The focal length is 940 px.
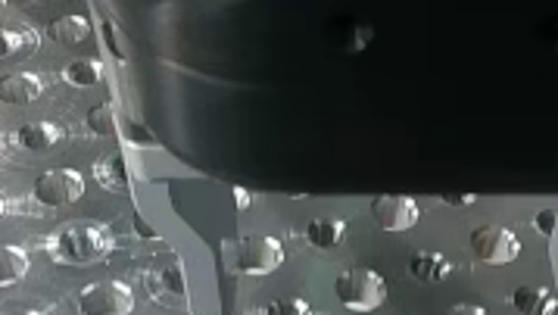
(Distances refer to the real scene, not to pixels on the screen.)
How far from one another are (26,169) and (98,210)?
1.7cm

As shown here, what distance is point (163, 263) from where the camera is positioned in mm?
170

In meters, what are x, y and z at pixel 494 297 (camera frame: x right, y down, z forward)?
(0.039, 0.025, 0.168)

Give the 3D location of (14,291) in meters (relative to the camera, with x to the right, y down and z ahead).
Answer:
(-0.046, 0.023, 0.165)

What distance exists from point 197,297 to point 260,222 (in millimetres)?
28

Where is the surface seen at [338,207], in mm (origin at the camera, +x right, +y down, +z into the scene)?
(11, 9, 180)

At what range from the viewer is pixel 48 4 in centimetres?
21.7

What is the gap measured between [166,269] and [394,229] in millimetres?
43

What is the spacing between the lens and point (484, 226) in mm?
179

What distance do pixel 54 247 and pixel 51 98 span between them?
0.126 feet

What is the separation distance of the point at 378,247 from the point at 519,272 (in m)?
0.026

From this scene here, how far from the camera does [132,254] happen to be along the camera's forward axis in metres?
0.172

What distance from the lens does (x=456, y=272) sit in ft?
0.563

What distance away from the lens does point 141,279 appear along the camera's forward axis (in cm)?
16.8

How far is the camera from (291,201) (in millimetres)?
181

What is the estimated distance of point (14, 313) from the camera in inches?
6.38

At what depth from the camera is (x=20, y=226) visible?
0.175 metres
